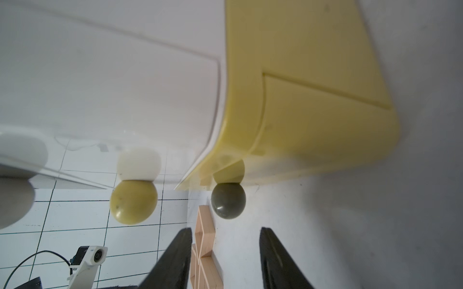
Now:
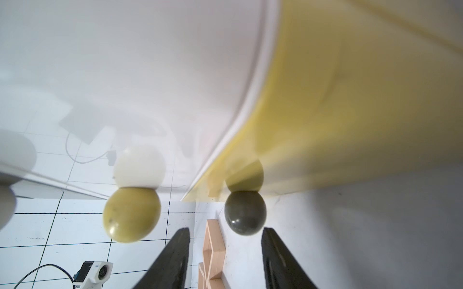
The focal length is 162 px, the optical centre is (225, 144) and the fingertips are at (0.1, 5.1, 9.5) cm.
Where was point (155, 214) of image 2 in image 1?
[153, 201]
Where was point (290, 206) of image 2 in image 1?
[267, 194]
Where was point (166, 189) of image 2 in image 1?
[161, 181]
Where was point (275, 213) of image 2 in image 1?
[255, 200]
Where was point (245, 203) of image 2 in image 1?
[228, 193]
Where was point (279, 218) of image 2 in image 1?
[258, 204]
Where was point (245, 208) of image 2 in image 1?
[227, 197]
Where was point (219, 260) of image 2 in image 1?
[209, 241]
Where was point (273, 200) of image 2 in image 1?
[254, 188]
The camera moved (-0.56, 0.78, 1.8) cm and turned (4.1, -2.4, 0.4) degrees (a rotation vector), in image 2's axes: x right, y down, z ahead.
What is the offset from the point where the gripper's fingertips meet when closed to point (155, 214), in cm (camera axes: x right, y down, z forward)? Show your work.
In image 1: (153, 201)
Lens distortion: small
Corrected for the turn = (153, 201) rotated by (-4.1, 2.4, -0.4) degrees = (160, 214)
Shift in x = 160 - 155 = 5 px, too small to triangulate
Estimated depth ≈ 8.9 cm
Right of the camera ≈ -3.8 cm
Down from the camera ≈ 3.6 cm
From the fingertips = (right, down, depth) - fingertips = (-3.8, 3.6, 8.9) - (0.1, 5.1, 9.5) = (-3.9, -1.5, -0.6) cm
Between the fingers? maybe
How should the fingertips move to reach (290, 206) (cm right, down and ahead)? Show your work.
In image 1: (267, 194)
Lens distortion: small
Corrected for the turn = (267, 194) rotated by (-4.1, 2.4, -0.4) degrees = (276, 207)
Shift in x = 276 - 290 = -14 px
Pixels from centre = 276 - 225 = 51 px
Depth = (focal length * move right - pixels from centre * move ahead) / shift = (162 * (-0.56) - 51 * 1.8) / (-14) = (-90.72 - 91.8) / (-14) = -182.52 / (-14) = 13.0 cm
Right of the camera ≈ 5.3 cm
Down from the camera ≈ 4.6 cm
From the fingertips = (right, down, depth) - fingertips = (5.3, 4.6, 13.0) - (0.1, 5.1, 9.5) = (5.2, -0.5, 3.5) cm
Between the fingers? no
